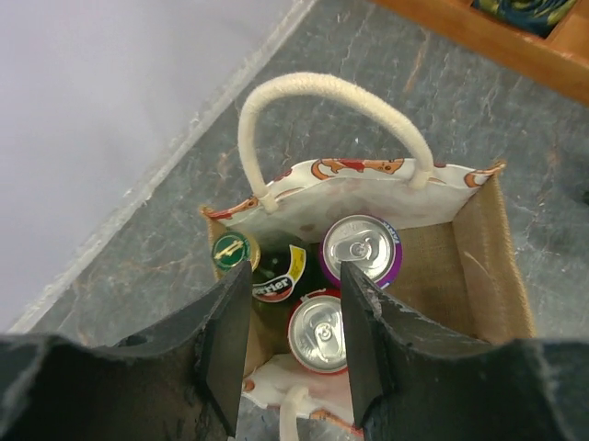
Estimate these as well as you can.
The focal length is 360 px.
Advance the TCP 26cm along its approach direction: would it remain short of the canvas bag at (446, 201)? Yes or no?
no
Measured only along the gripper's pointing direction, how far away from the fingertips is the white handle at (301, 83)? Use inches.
Approximately 2.7in.
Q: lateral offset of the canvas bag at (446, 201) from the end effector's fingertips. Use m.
0.120m right.
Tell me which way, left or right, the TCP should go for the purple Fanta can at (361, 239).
Confirmed: right.
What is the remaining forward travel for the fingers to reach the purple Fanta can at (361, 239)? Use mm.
That'd be 82mm.
